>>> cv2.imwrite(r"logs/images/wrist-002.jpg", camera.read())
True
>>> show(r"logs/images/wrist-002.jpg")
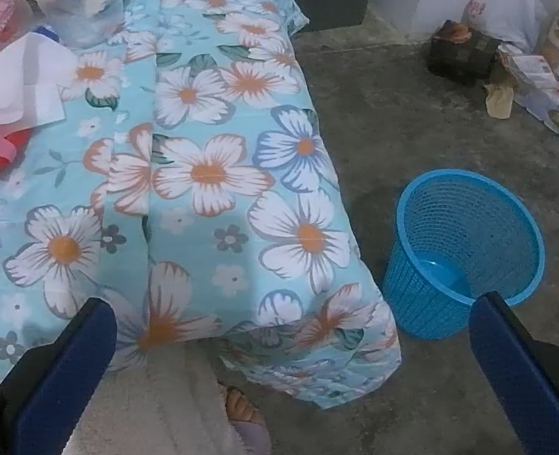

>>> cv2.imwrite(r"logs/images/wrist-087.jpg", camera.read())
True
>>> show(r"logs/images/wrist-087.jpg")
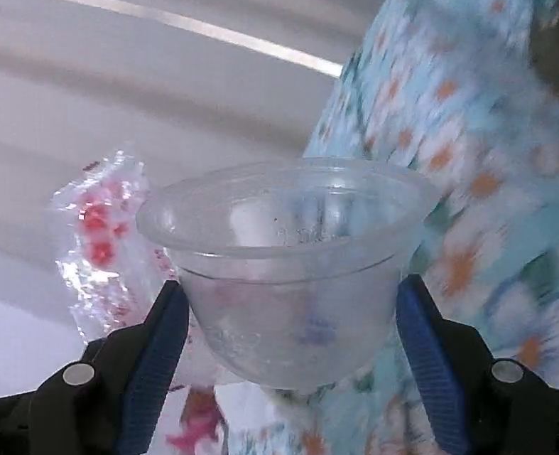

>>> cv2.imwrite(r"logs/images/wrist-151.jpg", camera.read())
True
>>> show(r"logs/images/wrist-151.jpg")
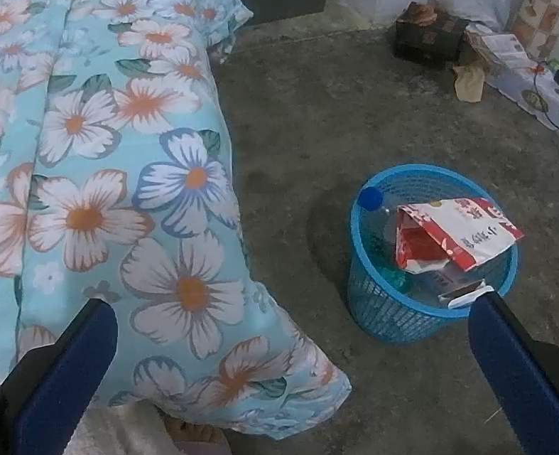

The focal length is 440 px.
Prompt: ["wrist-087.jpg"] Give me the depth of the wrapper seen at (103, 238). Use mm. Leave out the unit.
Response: 230

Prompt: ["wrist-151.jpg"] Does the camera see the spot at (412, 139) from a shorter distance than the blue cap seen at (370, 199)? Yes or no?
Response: No

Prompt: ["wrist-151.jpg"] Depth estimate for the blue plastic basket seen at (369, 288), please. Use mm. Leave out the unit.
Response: 577

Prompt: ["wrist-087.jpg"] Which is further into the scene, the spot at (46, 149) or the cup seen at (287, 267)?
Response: spot at (46, 149)

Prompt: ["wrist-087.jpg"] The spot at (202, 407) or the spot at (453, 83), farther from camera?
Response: spot at (202, 407)

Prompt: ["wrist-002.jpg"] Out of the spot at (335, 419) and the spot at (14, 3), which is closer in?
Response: spot at (14, 3)

